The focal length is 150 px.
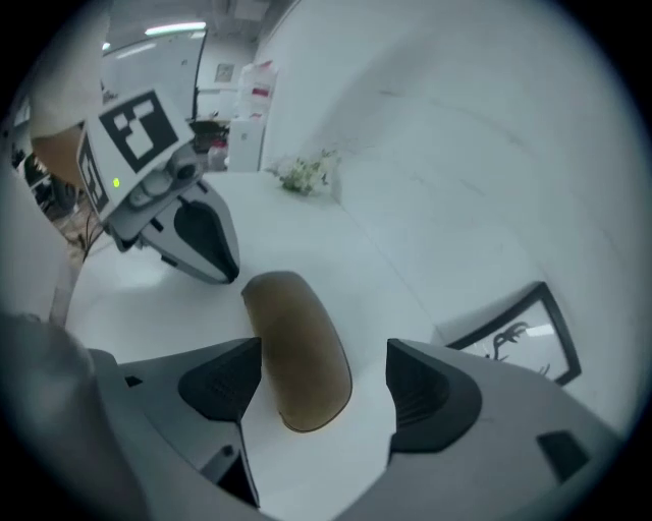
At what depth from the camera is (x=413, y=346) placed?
0.210ft

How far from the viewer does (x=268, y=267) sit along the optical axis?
0.768 feet

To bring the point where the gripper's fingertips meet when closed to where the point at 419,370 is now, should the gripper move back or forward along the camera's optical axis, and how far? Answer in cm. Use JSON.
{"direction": "back", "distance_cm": 5.9}

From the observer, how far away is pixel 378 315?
23.4 cm

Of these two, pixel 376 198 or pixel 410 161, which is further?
pixel 376 198

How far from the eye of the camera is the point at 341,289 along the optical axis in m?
0.248

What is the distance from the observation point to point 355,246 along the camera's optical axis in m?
0.324

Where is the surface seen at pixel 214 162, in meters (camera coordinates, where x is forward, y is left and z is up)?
(1.415, 1.298, 1.188)

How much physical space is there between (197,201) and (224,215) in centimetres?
3.6

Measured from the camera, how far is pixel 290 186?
39.1 centimetres

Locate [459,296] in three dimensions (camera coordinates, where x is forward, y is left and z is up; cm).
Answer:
(20.8, -23.2, -5.9)

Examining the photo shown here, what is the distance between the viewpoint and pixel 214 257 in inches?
5.66

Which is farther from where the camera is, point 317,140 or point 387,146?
point 317,140

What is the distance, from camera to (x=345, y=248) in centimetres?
31.3

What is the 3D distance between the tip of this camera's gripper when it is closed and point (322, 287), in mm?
135

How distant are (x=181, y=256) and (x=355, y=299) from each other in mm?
233

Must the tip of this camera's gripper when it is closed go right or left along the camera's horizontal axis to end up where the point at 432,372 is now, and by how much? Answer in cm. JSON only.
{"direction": "right", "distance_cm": 4.5}

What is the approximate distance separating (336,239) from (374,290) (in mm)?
130

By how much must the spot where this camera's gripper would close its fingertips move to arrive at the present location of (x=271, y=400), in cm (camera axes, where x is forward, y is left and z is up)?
(1.9, 4.8, -9.4)

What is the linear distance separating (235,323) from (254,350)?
0.390 feet

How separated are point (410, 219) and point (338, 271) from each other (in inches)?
6.77

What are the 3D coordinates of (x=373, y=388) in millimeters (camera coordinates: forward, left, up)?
(160, -64, -162)

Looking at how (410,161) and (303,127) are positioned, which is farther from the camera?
(303,127)

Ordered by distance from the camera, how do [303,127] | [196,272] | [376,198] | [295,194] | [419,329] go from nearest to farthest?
[196,272] < [419,329] < [376,198] < [295,194] < [303,127]

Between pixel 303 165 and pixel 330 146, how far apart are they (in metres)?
0.136

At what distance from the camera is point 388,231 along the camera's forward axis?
31.6cm

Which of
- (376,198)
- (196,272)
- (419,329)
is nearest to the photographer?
(196,272)
